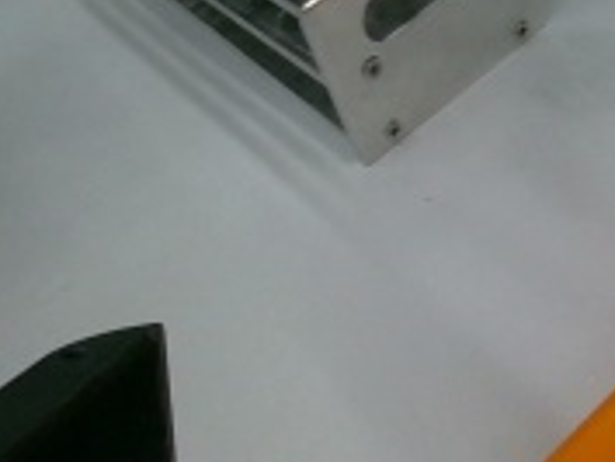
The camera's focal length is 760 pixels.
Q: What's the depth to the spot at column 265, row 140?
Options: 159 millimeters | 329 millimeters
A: 329 millimeters
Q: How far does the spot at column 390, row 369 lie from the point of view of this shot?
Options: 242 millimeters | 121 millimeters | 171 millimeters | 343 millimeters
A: 242 millimeters
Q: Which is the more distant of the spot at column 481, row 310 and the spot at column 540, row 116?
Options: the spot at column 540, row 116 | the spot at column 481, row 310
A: the spot at column 540, row 116
